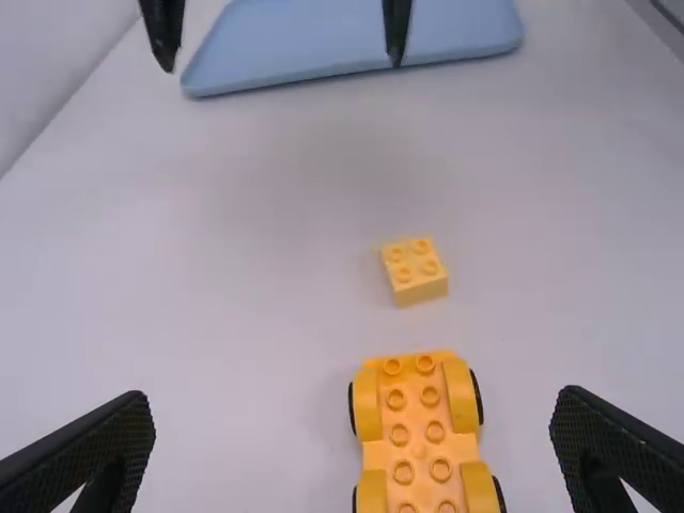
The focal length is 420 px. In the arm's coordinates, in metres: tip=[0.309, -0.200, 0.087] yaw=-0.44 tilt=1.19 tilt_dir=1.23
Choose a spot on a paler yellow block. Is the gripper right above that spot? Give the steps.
Paler yellow block: at (417, 271)
Where the gripper would land: (411, 506)
Error right in the image ≈ 0.015 m
Error up in the image ≈ 0.121 m
Image right, in the arm's axes = (cos(yaw), sin(yaw)) = (cos(-0.44), sin(-0.44)) = (0.905, -0.426)
Image up, in the arm's axes = (-sin(yaw), cos(yaw)) = (0.426, 0.905)
Move = error right × image right + error up × image up = 0.015 × (0.905, -0.426) + 0.121 × (0.426, 0.905) = (0.065, 0.103) m
Goal = tip + move = (0.309, -0.200) + (0.065, 0.103) = (0.374, -0.097) m
Distance to move = √(0.065² + 0.103²) = 0.122 m
Lined up (within 0.02 m)? 0.122 ≥ 0.02, so no
